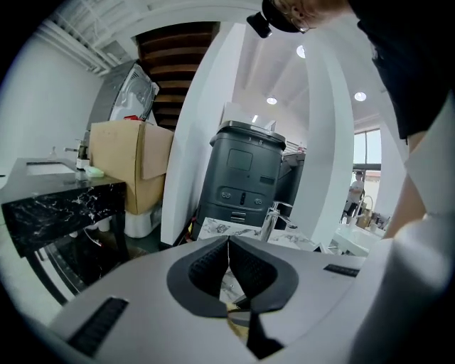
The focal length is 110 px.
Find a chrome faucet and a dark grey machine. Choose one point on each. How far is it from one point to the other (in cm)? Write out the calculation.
Chrome faucet: pixel (272, 215), depth ~ 33.4 cm
Dark grey machine: pixel (240, 181), depth ~ 69.9 cm
Offset across the image ~ 13.3 cm
Depth offset = 69.9 - 33.4 = 36.5 cm
Distance = sqrt(offset across the image**2 + depth offset**2) = sqrt(13.3**2 + 36.5**2) = 38.8 cm
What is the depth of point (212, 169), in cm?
73.1
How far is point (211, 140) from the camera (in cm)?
79.4
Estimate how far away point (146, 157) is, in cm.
41.1
